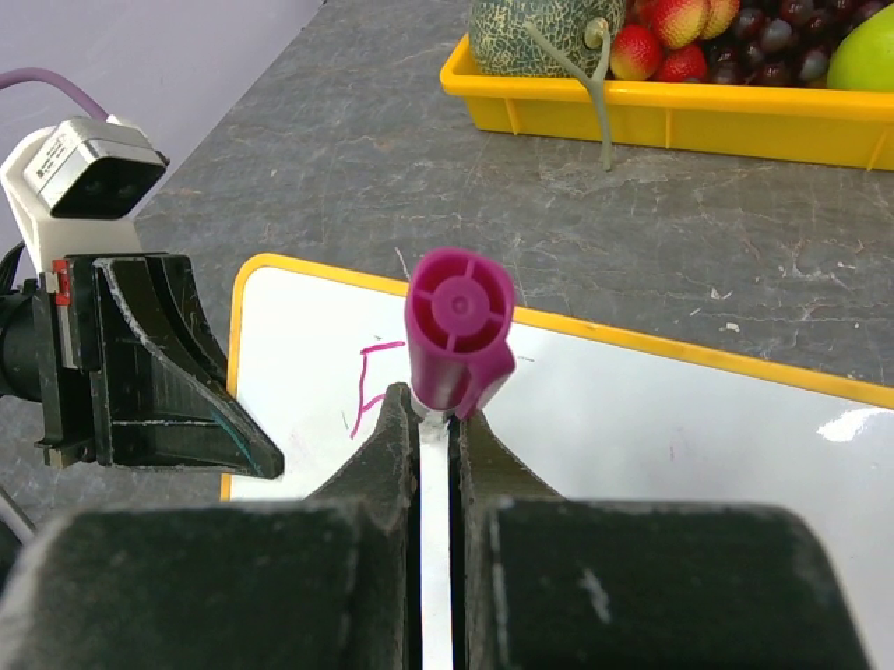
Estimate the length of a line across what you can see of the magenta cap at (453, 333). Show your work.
Actual size: about 1.1 cm
Opposite edges: (408, 333), (507, 333)
Apparent size = 507 - 408 = 99 px
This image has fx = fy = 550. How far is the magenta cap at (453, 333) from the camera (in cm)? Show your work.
Depth = focal length * actual size / apparent size = 550 * 1.1 / 99 = 6.1 cm
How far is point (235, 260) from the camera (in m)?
0.51
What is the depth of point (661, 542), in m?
0.03
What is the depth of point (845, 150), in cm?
34.0
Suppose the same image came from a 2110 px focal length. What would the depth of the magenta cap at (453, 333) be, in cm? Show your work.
Depth = focal length * actual size / apparent size = 2110 * 1.1 / 99 = 23.4 cm
